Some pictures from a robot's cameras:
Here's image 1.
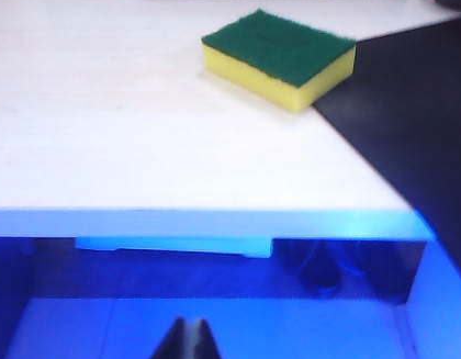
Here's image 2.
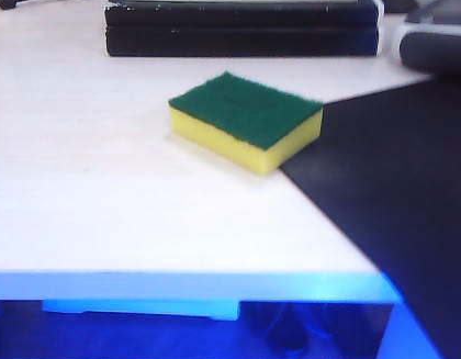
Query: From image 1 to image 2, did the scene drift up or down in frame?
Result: down
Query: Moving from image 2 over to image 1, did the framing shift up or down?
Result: down
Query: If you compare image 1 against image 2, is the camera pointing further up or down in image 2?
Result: up
